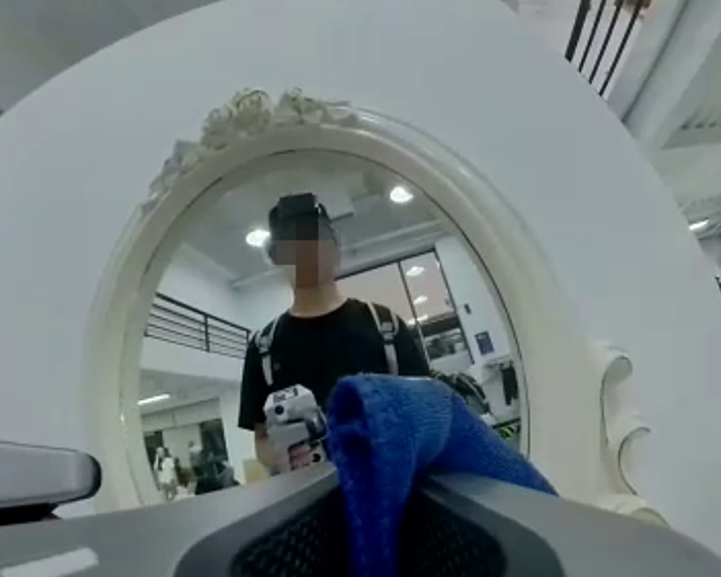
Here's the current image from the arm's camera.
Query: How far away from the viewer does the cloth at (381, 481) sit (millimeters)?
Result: That's 74 mm.
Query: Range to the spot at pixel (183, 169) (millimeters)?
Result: Around 383 mm.
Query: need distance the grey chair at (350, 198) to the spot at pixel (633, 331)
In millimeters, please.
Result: I can't spot any grey chair.
